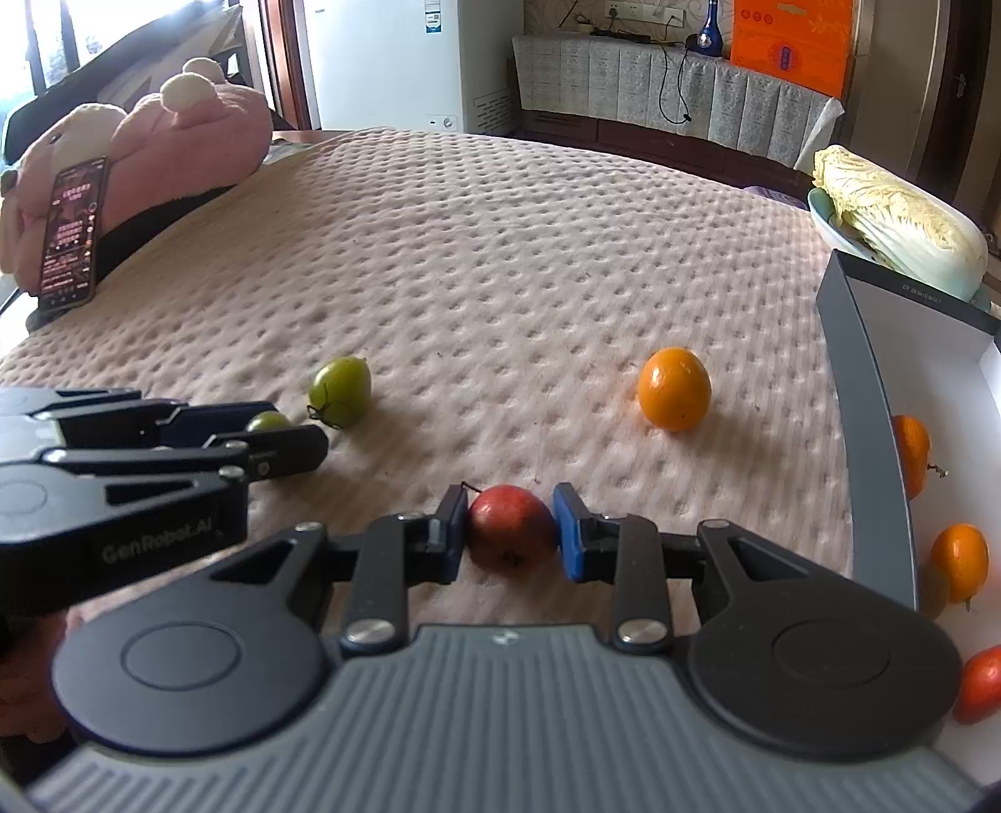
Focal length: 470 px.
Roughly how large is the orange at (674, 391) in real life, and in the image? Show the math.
Real size ≈ 3.7 cm
Opposite edges: (674, 347), (674, 433)
Apparent size = 433 − 347 = 86 px
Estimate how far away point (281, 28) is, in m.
1.53
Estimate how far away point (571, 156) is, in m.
0.44
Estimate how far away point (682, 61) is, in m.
1.23
